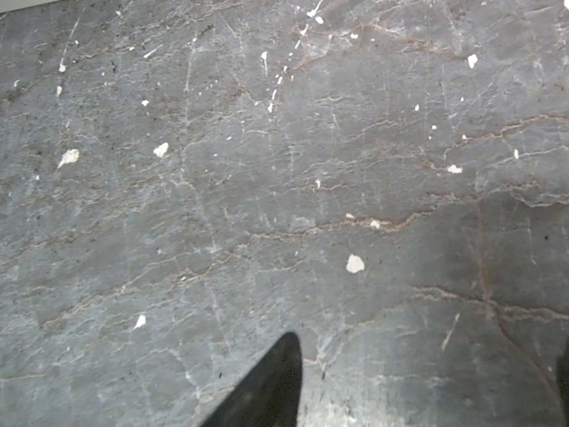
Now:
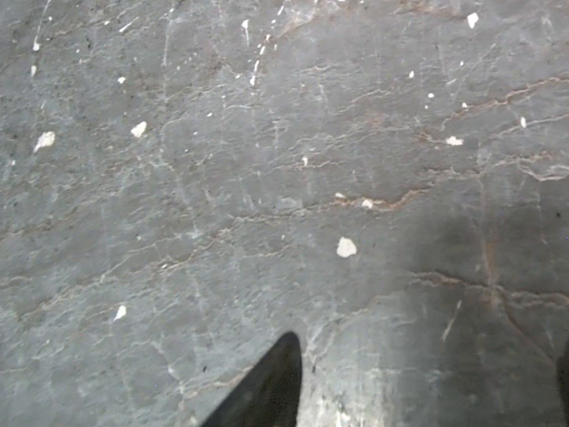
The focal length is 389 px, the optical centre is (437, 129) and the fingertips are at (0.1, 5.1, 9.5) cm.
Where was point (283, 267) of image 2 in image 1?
[296, 281]
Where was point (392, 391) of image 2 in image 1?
[395, 396]
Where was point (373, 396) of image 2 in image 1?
[378, 400]
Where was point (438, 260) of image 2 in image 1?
[438, 276]
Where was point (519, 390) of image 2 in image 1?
[510, 395]
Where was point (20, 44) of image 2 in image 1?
[46, 65]
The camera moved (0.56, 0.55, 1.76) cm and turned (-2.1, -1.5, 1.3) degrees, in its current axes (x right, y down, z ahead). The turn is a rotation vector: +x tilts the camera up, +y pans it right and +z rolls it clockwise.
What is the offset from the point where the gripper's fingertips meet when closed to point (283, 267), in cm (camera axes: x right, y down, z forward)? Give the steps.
Match in image 1: (296, 281)
Lens distortion: small
With the camera's turn undone = (296, 281) rotated by (2.1, 1.5, -1.3) degrees = (312, 266)
Shift in x = 312 − 283 = 29 px
Pixels from centre = 312 − 437 = -125 px
Depth = (focal length × move right − pixels from centre × move ahead) ÷ shift = (389 × 0.56 − (-125) × 1.76) ÷ 29 = (217.84 − (-220)) ÷ 29 = 437.84 ÷ 29 = 15.1 cm
Right of the camera ≈ -6.0 cm
Down from the camera ≈ 5.0 cm
Offset = (right, down, depth) − fingertips = (-6.0, 5.0, 15.1) − (0.1, 5.1, 9.5) = (-6.1, -0.1, 5.6) cm
If I closed now, would that point be between the fingertips? no
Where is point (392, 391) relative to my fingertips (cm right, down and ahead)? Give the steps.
Match in image 1: (395, 396)
Lens distortion: small
With the camera's turn undone = (395, 396) rotated by (2.1, 1.5, -1.3) degrees = (412, 376)
Shift in x = 412 − 392 = 20 px
Pixels from centre = 412 − 437 = -25 px
Depth = (focal length × move right − pixels from centre × move ahead) ÷ shift = (389 × 0.56 − (-25) × 1.76) ÷ 20 = (217.84 − (-44)) ÷ 20 = 261.84 ÷ 20 = 13.1 cm
Right of the camera ≈ -1.5 cm
Down from the camera ≈ 8.2 cm
Offset = (right, down, depth) − fingertips = (-1.5, 8.2, 13.1) − (0.1, 5.1, 9.5) = (-1.6, 3.1, 3.6) cm
If I closed now, would that point be between the fingertips? no
